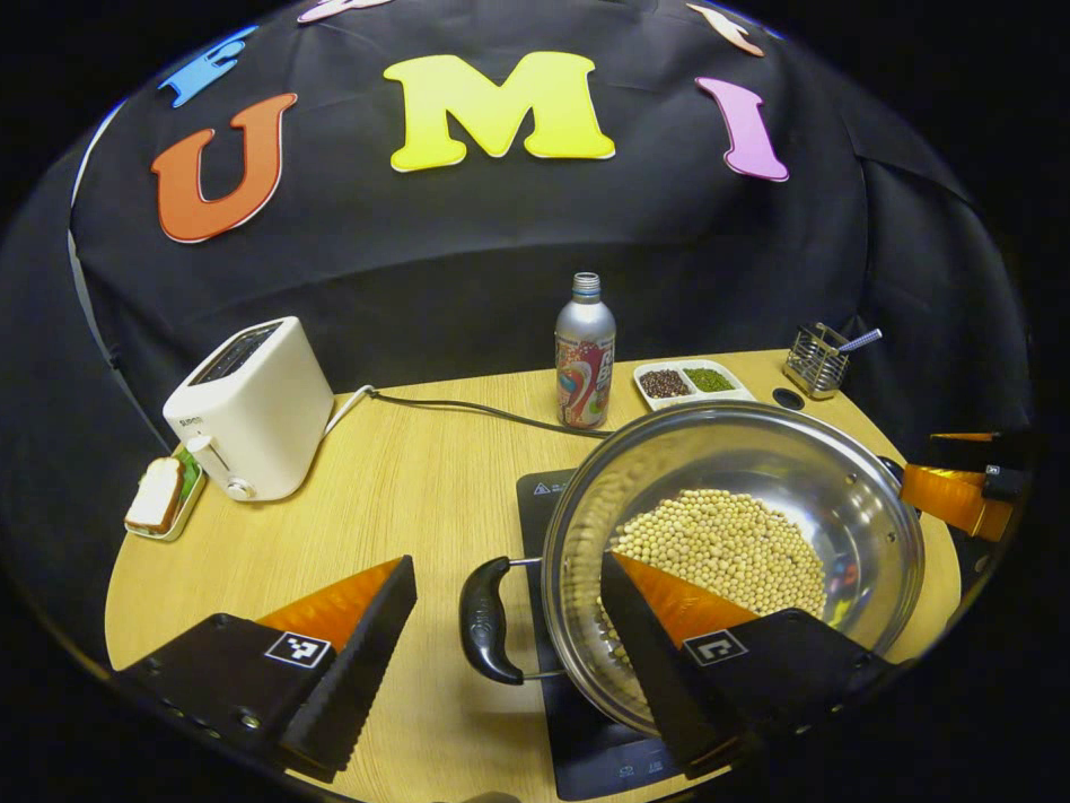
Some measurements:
| the white toaster observed depth | 279 mm |
| the drink bottle width estimate | 56 mm |
| shallower of the steel pot and the drink bottle | the steel pot |
